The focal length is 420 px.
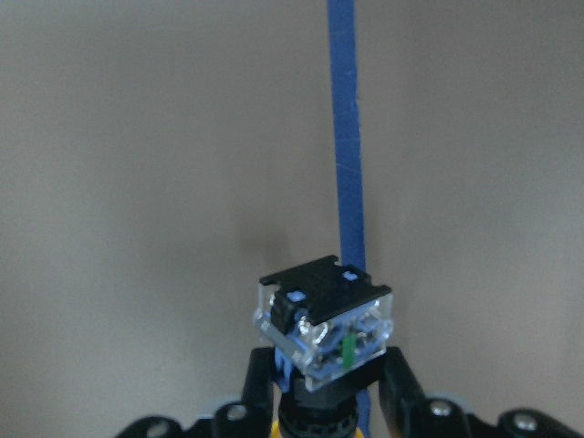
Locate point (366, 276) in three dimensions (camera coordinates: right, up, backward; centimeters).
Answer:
(2.4, -1.8, -13.8)

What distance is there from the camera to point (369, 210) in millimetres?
167

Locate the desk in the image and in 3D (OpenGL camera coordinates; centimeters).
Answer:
[138,136], at (-5.7, 3.1, -15.7)

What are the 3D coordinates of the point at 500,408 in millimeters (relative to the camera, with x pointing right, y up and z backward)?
(93, -84, -189)

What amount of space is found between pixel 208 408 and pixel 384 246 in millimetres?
100

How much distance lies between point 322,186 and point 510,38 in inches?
3.51

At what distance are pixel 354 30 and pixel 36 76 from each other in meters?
0.115

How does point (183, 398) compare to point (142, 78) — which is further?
point (183, 398)

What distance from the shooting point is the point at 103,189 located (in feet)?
0.524

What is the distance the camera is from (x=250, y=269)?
0.169 m

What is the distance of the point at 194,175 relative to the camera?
16.1cm

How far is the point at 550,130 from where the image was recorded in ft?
0.543

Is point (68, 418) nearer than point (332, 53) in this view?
No

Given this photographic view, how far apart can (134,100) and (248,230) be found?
6.3cm

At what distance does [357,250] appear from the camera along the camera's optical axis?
6.71 inches

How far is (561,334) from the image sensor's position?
0.603ft

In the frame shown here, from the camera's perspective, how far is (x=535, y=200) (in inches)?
6.73
